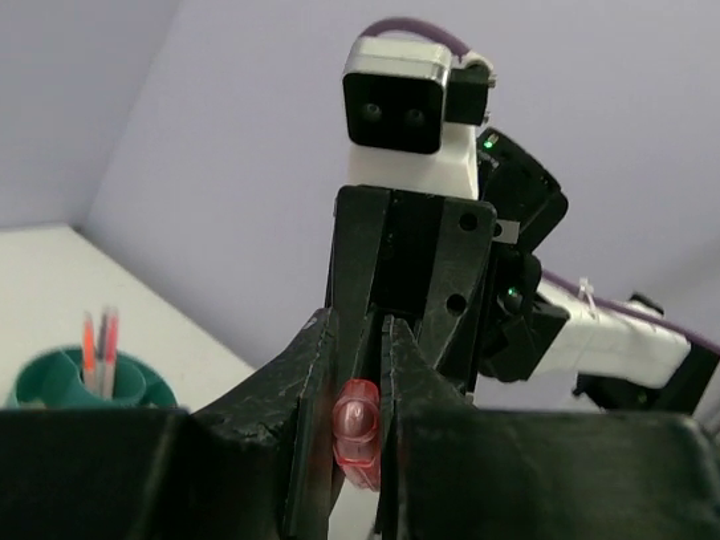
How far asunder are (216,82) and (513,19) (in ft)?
1.521

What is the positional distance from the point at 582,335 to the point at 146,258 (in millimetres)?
785

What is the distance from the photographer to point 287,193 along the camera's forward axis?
32.74 inches

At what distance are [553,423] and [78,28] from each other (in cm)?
84.6

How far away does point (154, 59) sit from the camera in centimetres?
85.2

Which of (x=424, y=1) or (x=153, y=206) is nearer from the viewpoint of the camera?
(x=424, y=1)

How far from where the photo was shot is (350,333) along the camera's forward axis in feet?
0.613

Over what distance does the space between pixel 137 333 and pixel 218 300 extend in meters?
0.159

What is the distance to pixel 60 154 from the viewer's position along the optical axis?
81.6cm

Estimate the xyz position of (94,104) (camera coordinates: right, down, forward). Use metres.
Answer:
(-0.407, -0.255, 0.811)

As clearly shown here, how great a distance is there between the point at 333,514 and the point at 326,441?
0.635 meters

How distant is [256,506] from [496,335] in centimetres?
27.1

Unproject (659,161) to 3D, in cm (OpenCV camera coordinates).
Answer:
(39.2, -14.2, 66.0)

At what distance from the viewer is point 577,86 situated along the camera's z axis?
67.7cm

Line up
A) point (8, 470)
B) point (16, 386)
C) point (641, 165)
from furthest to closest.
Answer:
point (641, 165), point (16, 386), point (8, 470)

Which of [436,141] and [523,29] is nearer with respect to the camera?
[436,141]

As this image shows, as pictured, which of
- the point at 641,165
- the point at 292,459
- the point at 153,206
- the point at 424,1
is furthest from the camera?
the point at 153,206

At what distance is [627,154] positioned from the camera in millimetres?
671

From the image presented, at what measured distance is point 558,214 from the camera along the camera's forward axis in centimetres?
29.8

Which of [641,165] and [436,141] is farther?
[641,165]

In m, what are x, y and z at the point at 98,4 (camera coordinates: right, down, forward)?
(-0.351, -0.356, 0.708)

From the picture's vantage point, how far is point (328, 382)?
0.110 m

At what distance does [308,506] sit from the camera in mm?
84
